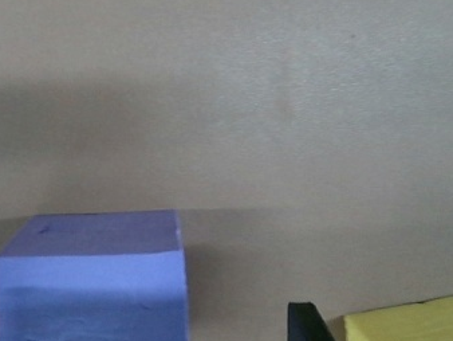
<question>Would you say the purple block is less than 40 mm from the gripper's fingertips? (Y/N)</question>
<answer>Y</answer>
